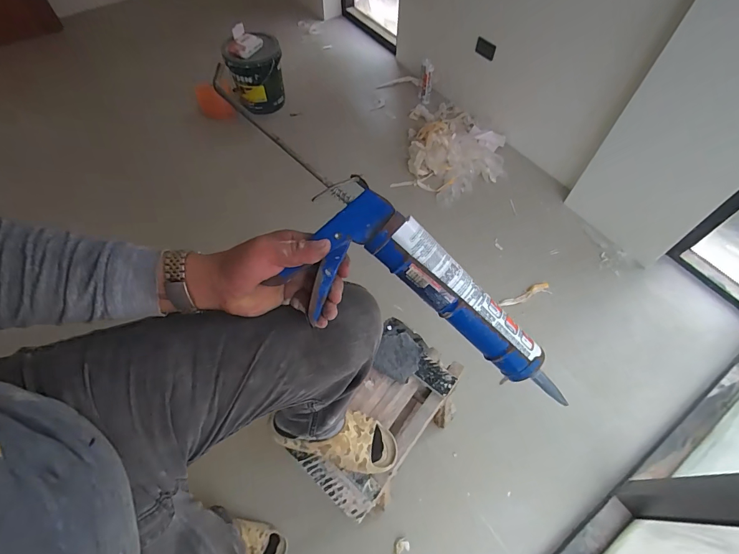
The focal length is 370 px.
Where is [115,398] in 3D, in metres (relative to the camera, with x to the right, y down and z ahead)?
(-0.261, 0.124, 0.384)

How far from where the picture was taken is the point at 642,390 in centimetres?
136.2

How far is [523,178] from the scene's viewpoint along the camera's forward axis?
1964 mm

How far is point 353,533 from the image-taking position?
1.152m

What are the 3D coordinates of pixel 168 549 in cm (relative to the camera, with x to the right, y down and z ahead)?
(-24.1, 32.7, 44.9)

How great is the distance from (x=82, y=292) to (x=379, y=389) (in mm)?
710

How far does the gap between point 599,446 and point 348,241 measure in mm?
1342

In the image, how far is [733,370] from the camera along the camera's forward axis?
4.578 feet

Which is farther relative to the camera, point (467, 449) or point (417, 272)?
point (467, 449)

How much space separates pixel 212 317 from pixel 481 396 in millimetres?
1215

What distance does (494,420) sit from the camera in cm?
134.7

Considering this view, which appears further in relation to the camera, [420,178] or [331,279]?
[420,178]

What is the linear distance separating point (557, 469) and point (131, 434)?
51.77 inches

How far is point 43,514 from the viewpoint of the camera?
241 mm

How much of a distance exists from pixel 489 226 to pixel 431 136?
56.4 centimetres

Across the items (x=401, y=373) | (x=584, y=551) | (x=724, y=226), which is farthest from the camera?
(x=724, y=226)

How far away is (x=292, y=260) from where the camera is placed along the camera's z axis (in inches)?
14.11

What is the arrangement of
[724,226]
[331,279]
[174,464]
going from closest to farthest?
[331,279] → [174,464] → [724,226]

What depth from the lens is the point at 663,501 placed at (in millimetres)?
1004

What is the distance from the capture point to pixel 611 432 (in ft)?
4.211

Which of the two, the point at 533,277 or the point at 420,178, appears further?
the point at 420,178

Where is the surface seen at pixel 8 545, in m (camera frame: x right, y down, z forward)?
(-0.203, 0.151, 0.211)

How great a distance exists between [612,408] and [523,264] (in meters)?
0.655
